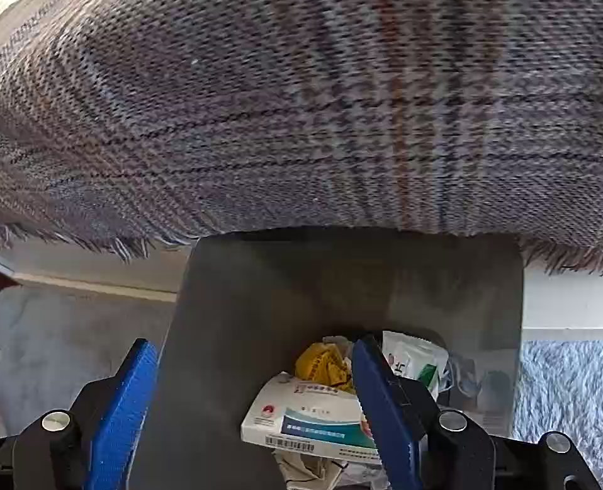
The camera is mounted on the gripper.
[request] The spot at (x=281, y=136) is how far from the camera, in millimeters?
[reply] Roughly 127 millimeters.
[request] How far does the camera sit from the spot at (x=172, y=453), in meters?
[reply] That's 0.209 meters.
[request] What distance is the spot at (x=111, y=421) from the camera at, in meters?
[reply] The camera is 0.074 meters from the spot at (x=111, y=421).
